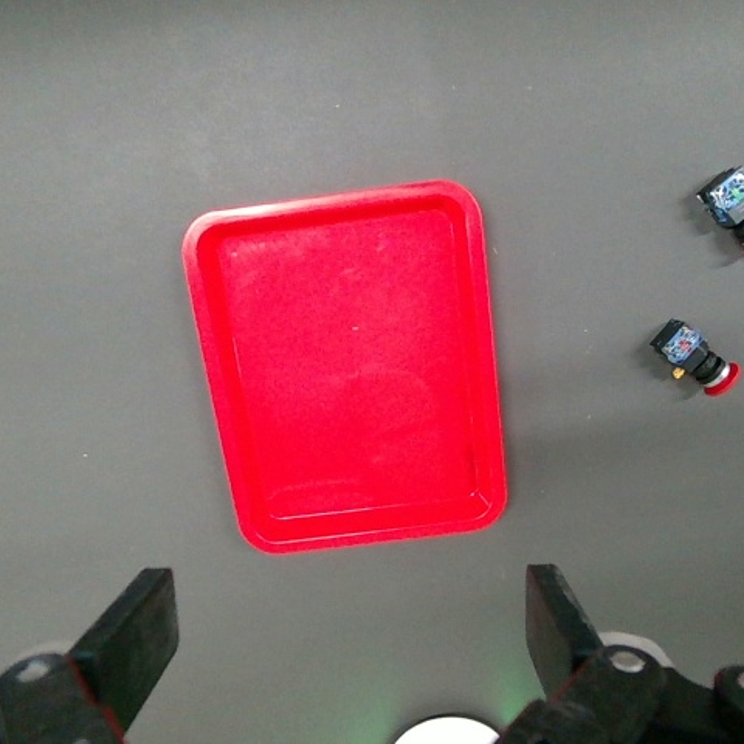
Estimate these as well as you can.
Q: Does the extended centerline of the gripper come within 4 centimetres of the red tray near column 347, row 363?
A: no
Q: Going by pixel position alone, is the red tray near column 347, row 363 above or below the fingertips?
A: The red tray near column 347, row 363 appears above the fingertips in the image.
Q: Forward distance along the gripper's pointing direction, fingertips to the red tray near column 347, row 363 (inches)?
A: I'd say 16 inches.
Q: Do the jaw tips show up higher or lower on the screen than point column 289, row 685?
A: In the image, the jaw tips appear higher than point column 289, row 685.
